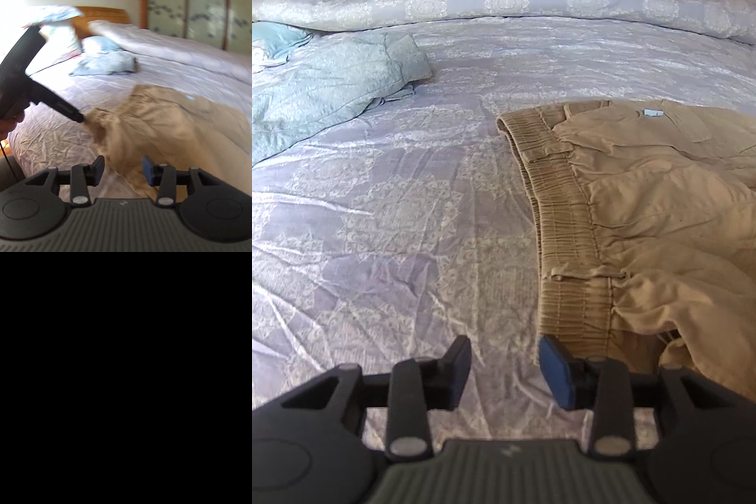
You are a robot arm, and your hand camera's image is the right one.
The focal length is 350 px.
> Distance from point (330, 145) to point (754, 55) (centimeters)? Tell me briefly.
Straight line: 103.2 centimetres.
> what depth is point (320, 319) at
Report lengths in centimeters. Answer in a sentence.
It's roughly 21.0 centimetres from the lens.
> does point (324, 228) sit further than 20 centimetres away from the lens
Yes or no?
yes
> Does the lilac bed sheet at (339, 246) sit beyond the 50 centimetres mark from the camera? Yes or no?
no
> Measure how much further back the crumpled light blue blanket at (326, 88) is relative to the elastic waistband at (562, 204). Report lengths in centimeters. Tell me briefly.
12.0 centimetres, approximately.
> How far from the elastic waistband at (562, 204) is the lilac bed sheet at (339, 246) (centimeters)? Tell me briefly.
Estimated: 17.4 centimetres.
> I'm trying to figure out how much farther back point (754, 55) is than point (330, 145). Any idea (centimeters)? Tell me briefly.
By about 30.1 centimetres.
